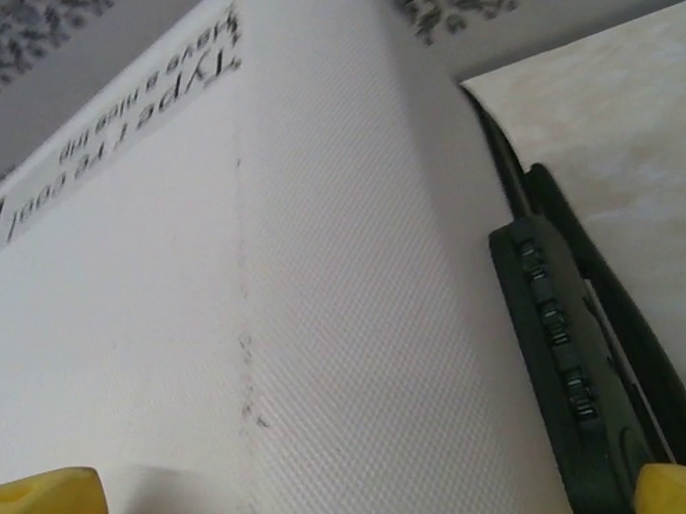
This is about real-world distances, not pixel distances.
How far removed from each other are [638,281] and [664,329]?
28 millimetres

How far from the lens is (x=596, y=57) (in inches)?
13.09

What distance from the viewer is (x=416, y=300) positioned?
0.093 meters

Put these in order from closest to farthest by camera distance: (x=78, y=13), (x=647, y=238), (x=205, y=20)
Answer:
(x=205, y=20)
(x=647, y=238)
(x=78, y=13)

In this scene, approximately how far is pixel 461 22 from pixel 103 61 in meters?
0.279

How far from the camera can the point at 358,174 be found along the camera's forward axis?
0.350 ft

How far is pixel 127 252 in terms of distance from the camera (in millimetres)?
134

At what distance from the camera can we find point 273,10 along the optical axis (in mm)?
141

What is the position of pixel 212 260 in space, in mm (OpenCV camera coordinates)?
(-26, 1, 111)

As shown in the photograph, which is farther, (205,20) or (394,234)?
(205,20)

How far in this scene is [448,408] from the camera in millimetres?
83

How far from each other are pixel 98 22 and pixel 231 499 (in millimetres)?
416

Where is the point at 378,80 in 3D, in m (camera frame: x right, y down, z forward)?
(0.008, -0.038, 0.121)

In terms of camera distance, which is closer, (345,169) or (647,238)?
(345,169)

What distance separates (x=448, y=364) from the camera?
3.45 inches

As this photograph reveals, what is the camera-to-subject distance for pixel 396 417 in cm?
8.3

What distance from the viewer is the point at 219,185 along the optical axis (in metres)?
0.120

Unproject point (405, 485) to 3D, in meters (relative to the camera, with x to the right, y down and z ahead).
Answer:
(0.009, 0.034, 0.077)

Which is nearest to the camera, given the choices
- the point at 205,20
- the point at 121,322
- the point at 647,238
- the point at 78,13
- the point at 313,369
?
the point at 313,369

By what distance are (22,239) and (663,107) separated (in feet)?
1.015

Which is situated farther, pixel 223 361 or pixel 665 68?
pixel 665 68

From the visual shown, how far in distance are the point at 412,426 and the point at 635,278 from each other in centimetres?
22.7

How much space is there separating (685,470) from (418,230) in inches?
2.34
